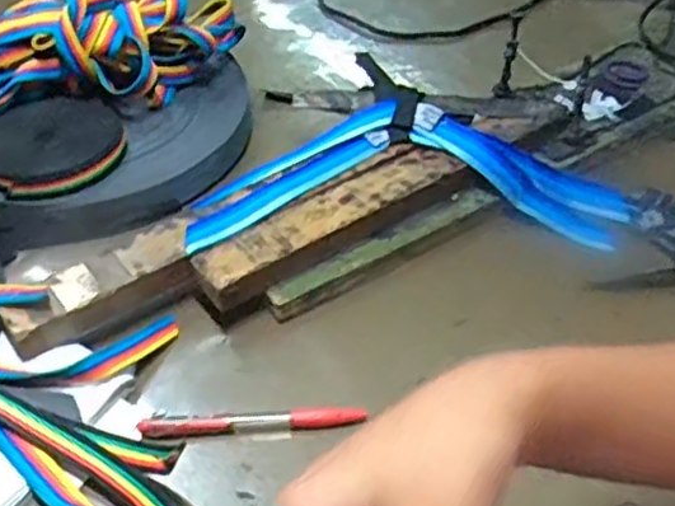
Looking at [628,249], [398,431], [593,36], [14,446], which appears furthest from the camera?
[593,36]

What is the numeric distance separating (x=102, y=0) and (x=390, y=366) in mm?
394

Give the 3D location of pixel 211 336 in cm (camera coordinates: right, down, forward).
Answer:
(-8.3, 5.5, 52.0)

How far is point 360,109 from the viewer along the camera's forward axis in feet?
2.051

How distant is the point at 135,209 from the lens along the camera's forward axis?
0.596 meters

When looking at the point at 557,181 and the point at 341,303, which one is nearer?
the point at 341,303

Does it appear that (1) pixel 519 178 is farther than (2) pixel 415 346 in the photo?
Yes

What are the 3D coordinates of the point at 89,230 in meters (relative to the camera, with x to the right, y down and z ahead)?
(-0.191, -0.017, 0.604)

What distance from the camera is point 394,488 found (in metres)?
0.245

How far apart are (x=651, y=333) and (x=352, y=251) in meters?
0.213

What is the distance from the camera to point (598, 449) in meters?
0.305

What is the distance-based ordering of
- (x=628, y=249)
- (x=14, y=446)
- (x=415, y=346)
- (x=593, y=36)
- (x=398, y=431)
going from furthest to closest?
(x=593, y=36)
(x=628, y=249)
(x=415, y=346)
(x=14, y=446)
(x=398, y=431)

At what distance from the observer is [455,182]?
0.585m

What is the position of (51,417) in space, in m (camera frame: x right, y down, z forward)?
(-0.163, 0.094, 0.451)

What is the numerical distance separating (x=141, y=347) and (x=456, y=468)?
11.80 inches

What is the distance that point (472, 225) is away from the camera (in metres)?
0.578

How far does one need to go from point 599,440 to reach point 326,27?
2.478 feet

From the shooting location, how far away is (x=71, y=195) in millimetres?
591

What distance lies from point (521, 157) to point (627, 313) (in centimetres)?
14.2

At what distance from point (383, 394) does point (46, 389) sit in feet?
0.656

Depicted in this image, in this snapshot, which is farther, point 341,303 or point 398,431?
point 341,303

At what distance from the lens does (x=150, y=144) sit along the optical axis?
633 mm

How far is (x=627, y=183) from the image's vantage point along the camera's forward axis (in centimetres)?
62.6
